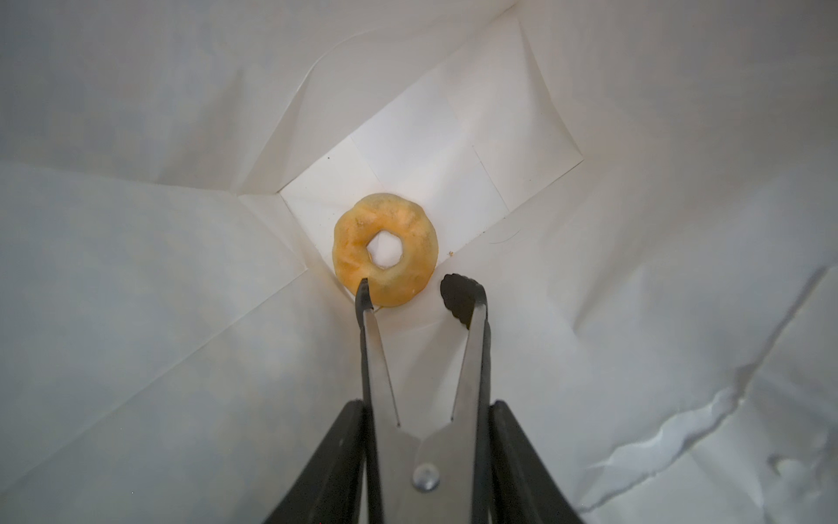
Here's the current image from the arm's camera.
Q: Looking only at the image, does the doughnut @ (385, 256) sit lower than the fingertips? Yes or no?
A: no
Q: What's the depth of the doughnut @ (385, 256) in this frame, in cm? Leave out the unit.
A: 25.0
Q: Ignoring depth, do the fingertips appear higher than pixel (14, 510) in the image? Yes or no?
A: yes
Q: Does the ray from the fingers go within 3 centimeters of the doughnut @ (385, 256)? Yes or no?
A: no
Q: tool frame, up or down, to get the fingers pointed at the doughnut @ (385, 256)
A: down
